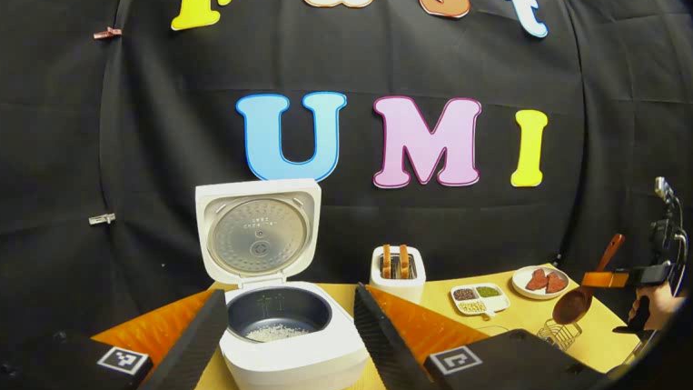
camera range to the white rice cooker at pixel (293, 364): 33.6 centimeters
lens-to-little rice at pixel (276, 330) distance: 57.7 centimeters
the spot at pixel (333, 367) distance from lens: 36.2 centimeters
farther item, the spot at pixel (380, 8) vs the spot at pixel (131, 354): the spot at pixel (380, 8)
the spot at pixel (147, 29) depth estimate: 66.8 centimeters
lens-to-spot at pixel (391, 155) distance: 87.1 centimeters
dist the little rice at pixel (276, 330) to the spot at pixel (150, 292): 66.1 centimeters
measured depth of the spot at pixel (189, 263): 91.1 centimeters
